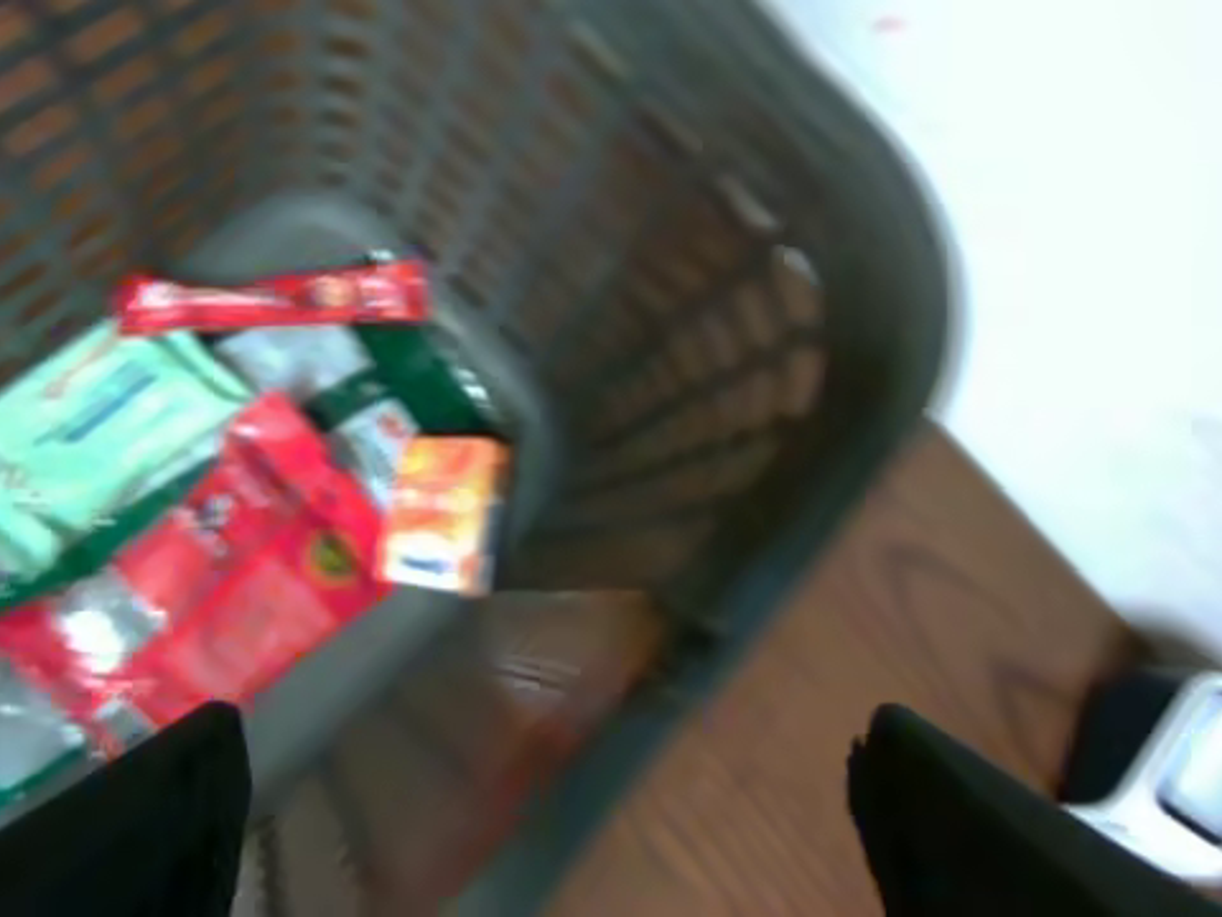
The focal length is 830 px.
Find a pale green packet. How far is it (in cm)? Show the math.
Position in the image: (100, 421)
Edge pixels: (29, 373), (121, 504)
Apparent size = √((121 − 29)² + (504 − 373)²) = 160 px
Actual size ≈ 7.5 cm
Distance = focal length × actual size ÷ apparent size = 830 × 7.5 ÷ 160 = 38.9 cm
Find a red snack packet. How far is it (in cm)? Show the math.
Position in the image: (367, 294)
Edge pixels: (116, 305), (426, 290)
Apparent size = √((426 − 116)² + (305 − 290)²) = 310 px
Actual size ≈ 15.0 cm
Distance = focal length × actual size ÷ apparent size = 830 × 15.0 ÷ 310 = 40.2 cm
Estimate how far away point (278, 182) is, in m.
0.41
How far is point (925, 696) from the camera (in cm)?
53.1
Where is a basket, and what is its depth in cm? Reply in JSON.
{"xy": [660, 207], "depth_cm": 30.4}
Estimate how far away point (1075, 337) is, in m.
0.45
